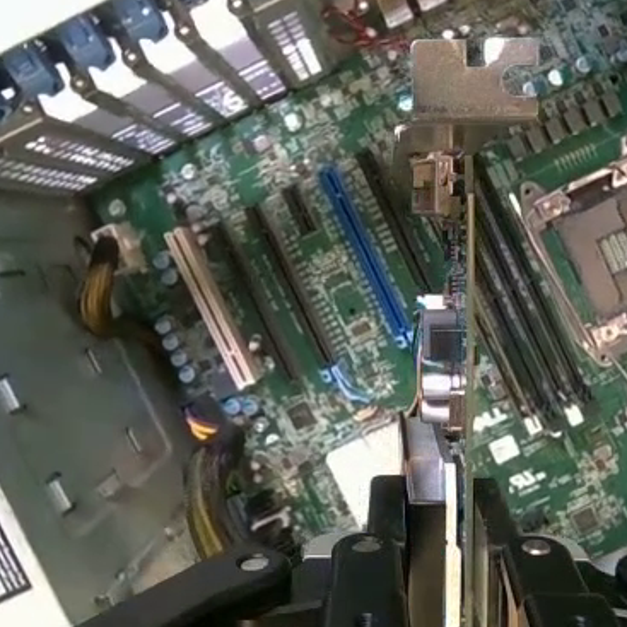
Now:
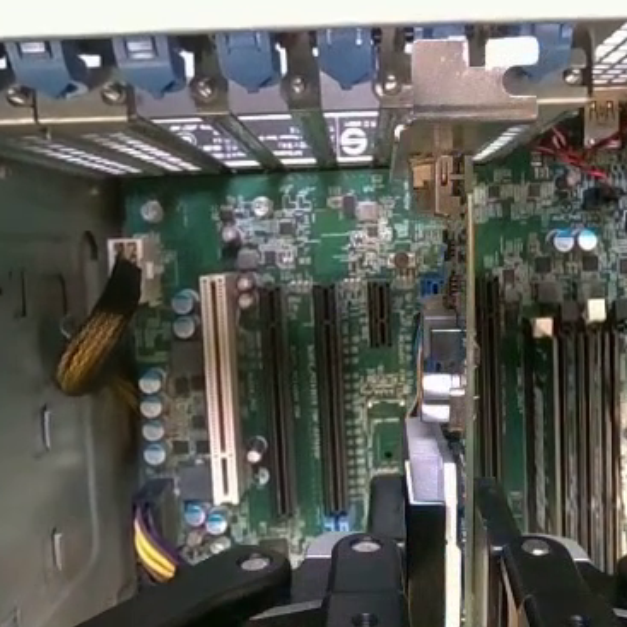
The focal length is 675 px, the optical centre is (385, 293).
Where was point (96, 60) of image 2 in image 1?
[10, 92]
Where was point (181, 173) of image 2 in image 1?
[124, 171]
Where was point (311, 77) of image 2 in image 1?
[134, 46]
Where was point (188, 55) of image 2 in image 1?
[61, 65]
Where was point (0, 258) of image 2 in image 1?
[16, 254]
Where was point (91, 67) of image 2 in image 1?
[9, 97]
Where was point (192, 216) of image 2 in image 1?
[145, 199]
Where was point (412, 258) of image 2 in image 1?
[308, 163]
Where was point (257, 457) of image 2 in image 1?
[255, 345]
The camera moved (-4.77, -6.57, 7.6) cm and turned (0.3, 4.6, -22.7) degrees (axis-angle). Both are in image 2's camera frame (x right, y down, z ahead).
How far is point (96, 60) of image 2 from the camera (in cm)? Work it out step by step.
Same point in image 1: (10, 92)
Lens distortion: small
Corrected for the turn = (10, 92) rotated by (-0.3, -4.6, 22.7) degrees = (51, -58)
Parallax in y = -58 - 60 = -118 px
Pixels from centre = -58 - 293 = -351 px
Depth = (focal length * move down - pixels from centre * move ahead) / parallax = (675 * (-6.57) - (-351) * 7.6) / (-118) = (-4434.75 - (-2667.6)) / (-118) = -1767.15 / (-118) = 15.0 cm
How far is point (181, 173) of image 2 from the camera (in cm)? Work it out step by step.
Same point in image 1: (124, 171)
Lens distortion: small
Corrected for the turn = (124, 171) rotated by (-0.3, -4.6, 22.7) degrees = (131, 66)
Parallax in y = 66 - 173 = -107 px
Pixels from centre = 66 - 293 = -227 px
Depth = (focal length * move down - pixels from centre * move ahead) / parallax = (675 * (-6.57) - (-227) * 7.6) / (-107) = (-4434.75 - (-1725.2)) / (-107) = -2709.55 / (-107) = 25.3 cm
